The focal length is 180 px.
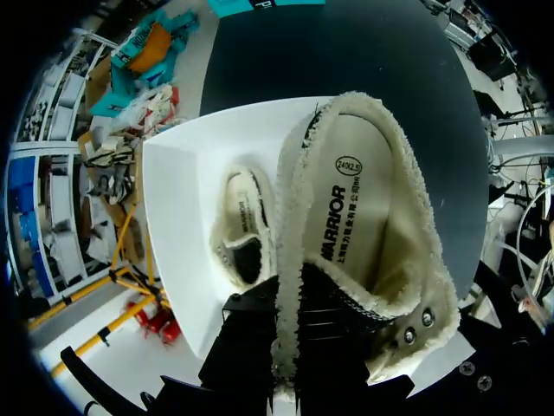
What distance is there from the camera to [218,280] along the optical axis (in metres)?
0.341

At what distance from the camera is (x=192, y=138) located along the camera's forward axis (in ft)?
0.741

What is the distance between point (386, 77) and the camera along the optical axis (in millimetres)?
245

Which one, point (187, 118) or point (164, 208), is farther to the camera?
point (187, 118)

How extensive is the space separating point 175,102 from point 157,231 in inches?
56.84

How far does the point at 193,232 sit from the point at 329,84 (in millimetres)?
365

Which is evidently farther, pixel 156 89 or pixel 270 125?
pixel 156 89

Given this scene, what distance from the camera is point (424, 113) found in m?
0.246

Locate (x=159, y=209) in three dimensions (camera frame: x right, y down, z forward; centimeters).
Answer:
(-17.0, -0.6, 21.3)

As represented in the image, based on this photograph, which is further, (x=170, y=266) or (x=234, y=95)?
(x=234, y=95)

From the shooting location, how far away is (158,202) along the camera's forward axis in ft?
0.694

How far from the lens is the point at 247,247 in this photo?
0.244m

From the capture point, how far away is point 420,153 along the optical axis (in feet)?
0.866

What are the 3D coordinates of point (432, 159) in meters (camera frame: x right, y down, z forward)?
(0.298, -0.108, 0.261)

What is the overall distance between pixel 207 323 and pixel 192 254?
14.6 centimetres

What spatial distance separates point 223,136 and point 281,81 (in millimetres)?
158

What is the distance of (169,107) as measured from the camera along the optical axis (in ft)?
3.379

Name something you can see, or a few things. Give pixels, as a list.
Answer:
- beige insole [355,217]
